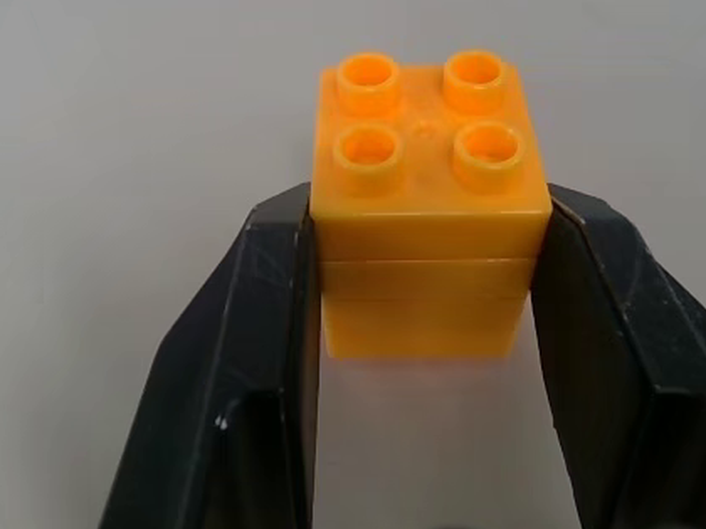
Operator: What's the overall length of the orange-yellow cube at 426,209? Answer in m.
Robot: 0.045 m.
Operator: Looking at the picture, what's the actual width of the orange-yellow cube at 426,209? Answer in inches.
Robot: 1.2 in.
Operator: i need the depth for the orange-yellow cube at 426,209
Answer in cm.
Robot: 8.2 cm.
